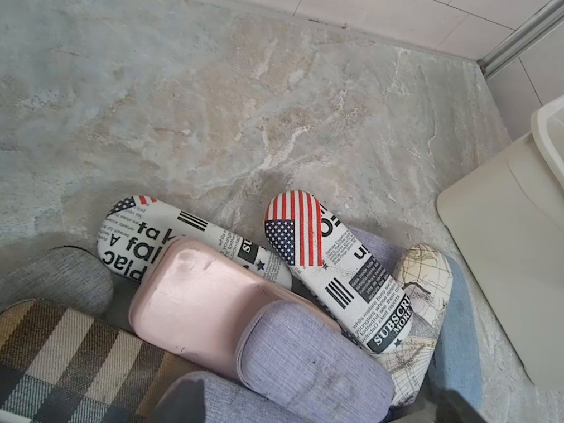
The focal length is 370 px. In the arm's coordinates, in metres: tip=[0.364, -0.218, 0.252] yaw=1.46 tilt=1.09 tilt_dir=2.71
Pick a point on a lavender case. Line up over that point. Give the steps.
Lavender case: pixel (312, 360)
Going straight down, the gripper lands at: (156, 406)
Error right in the picture ~ 0.086 m
Error up in the picture ~ 0.026 m
Picture right, in the arm's axes = (cos(yaw), sin(yaw)) = (cos(1.46), sin(1.46)) = (0.111, 0.994)
Picture up, in the arm's axes = (-sin(yaw), cos(yaw)) = (-0.994, 0.111)
Move = error right * picture right + error up * picture up = 0.086 * (0.111, 0.994) + 0.026 * (-0.994, 0.111) = (-0.016, 0.088) m
Target = tip + move = (0.364, -0.218) + (-0.016, 0.088) = (0.348, -0.130) m
Length of the move = sqrt((-0.016)**2 + 0.088**2) = 0.089 m
Lined up before the move (within 0.02 m)? 0.089 >= 0.02, so no
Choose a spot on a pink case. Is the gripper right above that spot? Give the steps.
Pink case: pixel (203, 297)
Going straight down, the gripper lands at: (156, 406)
Error right in the picture ~ 0.009 m
Error up in the picture ~ 0.062 m
Picture right, in the arm's axes = (cos(yaw), sin(yaw)) = (cos(1.46), sin(1.46)) = (0.111, 0.994)
Picture up, in the arm's axes = (-sin(yaw), cos(yaw)) = (-0.994, 0.111)
Move = error right * picture right + error up * picture up = 0.009 * (0.111, 0.994) + 0.062 * (-0.994, 0.111) = (-0.061, 0.016) m
Target = tip + move = (0.364, -0.218) + (-0.061, 0.016) = (0.303, -0.202) m
Length of the move = sqrt((-0.061)**2 + 0.016**2) = 0.063 m
Lined up (within 0.02 m)? 0.063 >= 0.02, so no
